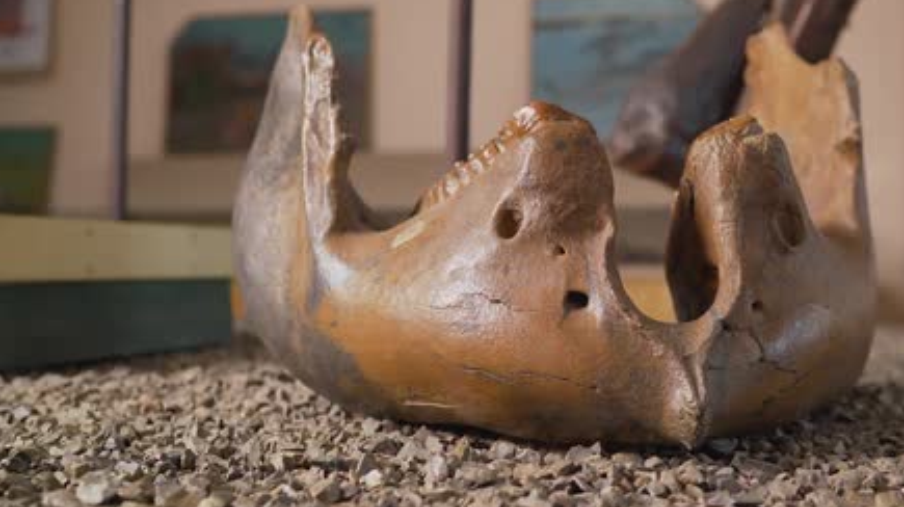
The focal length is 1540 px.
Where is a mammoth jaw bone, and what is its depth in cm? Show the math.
Location: (553, 277)
Edges: (235, 246), (871, 302)
Apparent size = √((871 − 235)² + (302 − 246)²) = 638 px
Actual size ≈ 49.0 cm
Depth = focal length × actual size / apparent size = 1540 × 49.0 / 638 = 118.3 cm
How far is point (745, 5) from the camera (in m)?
1.544
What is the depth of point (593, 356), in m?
1.147
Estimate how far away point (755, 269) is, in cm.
117.6
